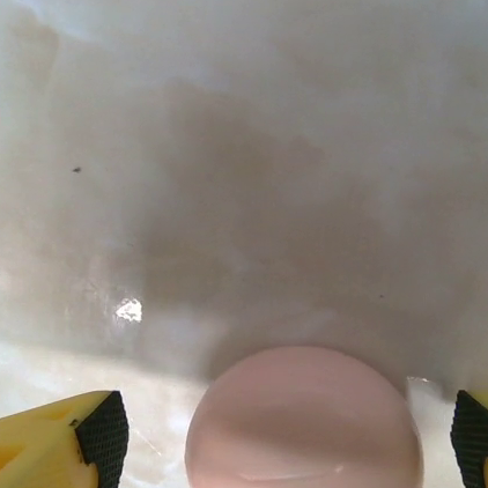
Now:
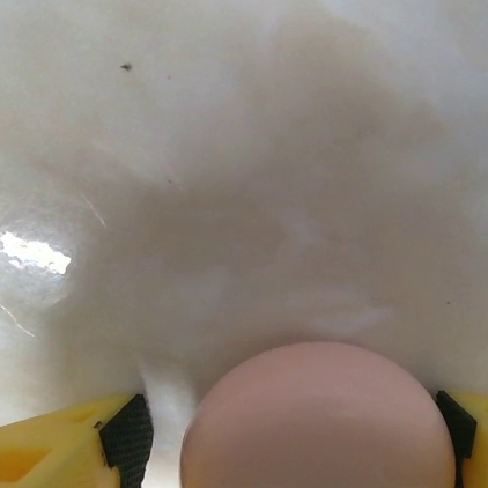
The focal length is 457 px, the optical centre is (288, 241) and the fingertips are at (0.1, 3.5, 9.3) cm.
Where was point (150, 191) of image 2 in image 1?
[118, 254]
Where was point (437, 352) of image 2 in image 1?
[388, 342]
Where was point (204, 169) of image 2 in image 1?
[150, 229]
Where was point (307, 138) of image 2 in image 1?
[216, 186]
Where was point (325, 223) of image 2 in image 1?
[253, 250]
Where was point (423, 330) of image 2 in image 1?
[369, 324]
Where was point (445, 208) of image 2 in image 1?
[349, 215]
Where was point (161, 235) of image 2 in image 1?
[134, 285]
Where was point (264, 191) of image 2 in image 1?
[198, 235]
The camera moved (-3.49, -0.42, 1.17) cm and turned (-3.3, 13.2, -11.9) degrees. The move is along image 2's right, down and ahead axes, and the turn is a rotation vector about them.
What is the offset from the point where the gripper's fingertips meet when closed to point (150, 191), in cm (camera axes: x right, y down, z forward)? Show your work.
Same point in image 1: (118, 254)
Lens distortion: small
With the camera's turn undone = (118, 254) rotated by (3.3, -13.2, 11.9) degrees = (-11, 176)
Parallax in x = -11 - 150 = -161 px
Pixels from centre = -11 - 288 = -299 px
Depth = (focal length * move right - pixels from centre * move ahead) / parallax = (457 * (-3.49) - (-299) * 1.17) / (-161) = (-1594.93 - (-349.83)) / (-161) = -1245.1 / (-161) = 7.7 cm
Right of the camera = (x - centre x) * depth / focal length = (150 - 288) * 7.7 / 457 = -2.3 cm
Down from the camera = (y - centre y) * depth / focal length = (191 - 241) * 7.7 / 457 = -0.8 cm
Offset = (right, down, depth) - fingertips = (-2.3, -0.8, 7.7) - (0.1, 3.5, 9.3) = (-2.4, -4.3, -1.6) cm
Would the fingertips close on that exact spot? no
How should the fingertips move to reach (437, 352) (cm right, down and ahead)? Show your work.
Same point in image 1: (388, 342)
Lens distortion: small
With the camera's turn undone = (388, 342) rotated by (3.3, -13.2, 11.9) degrees = (262, 320)
Parallax in x = 262 - 437 = -175 px
Pixels from centre = 262 - 288 = -26 px
Depth = (focal length * move right - pixels from centre * move ahead) / parallax = (457 * (-3.49) - (-26) * 1.17) / (-175) = (-1594.93 - (-30.42)) / (-175) = -1564.51 / (-175) = 8.9 cm
Right of the camera = (x - centre x) * depth / focal length = (437 - 288) * 8.9 / 457 = 2.9 cm
Down from the camera = (y - centre y) * depth / focal length = (352 - 241) * 8.9 / 457 = 2.2 cm
Offset = (right, down, depth) - fingertips = (2.9, 2.2, 8.9) - (0.1, 3.5, 9.3) = (2.8, -1.3, -0.4) cm
Would the fingertips close on that exact spot? maybe
